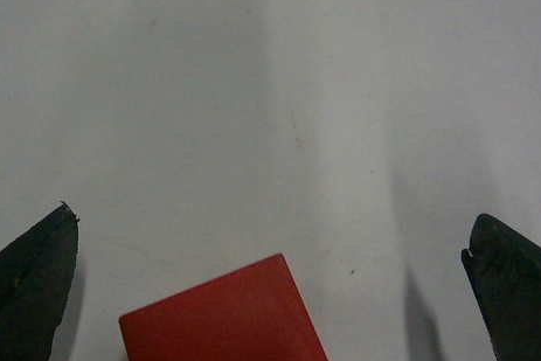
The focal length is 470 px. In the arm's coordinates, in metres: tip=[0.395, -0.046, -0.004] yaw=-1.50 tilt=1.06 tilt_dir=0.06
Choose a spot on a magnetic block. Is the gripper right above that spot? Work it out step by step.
Magnetic block: pixel (227, 331)
Going straight down, the gripper lands at: (263, 261)
Error right in the picture ≈ -0.010 m
Error up in the picture ≈ -0.021 m
Picture right, in the arm's axes = (cos(yaw), sin(yaw)) = (cos(-1.50), sin(-1.50)) = (0.071, -0.997)
Picture up, in the arm's axes = (-sin(yaw), cos(yaw)) = (0.997, 0.071)
Move = error right * picture right + error up * picture up = -0.010 * (0.071, -0.997) + (-0.021) * (0.997, 0.071) = (-0.022, 0.008) m
New position = tip + move = (0.395, -0.046) + (-0.022, 0.008) = (0.373, -0.038) m
Distance to move = sqrt((-0.022)^2 + 0.008^2) = 0.023 m
Lined up (within 0.02 m)? 0.023 >= 0.02, so no
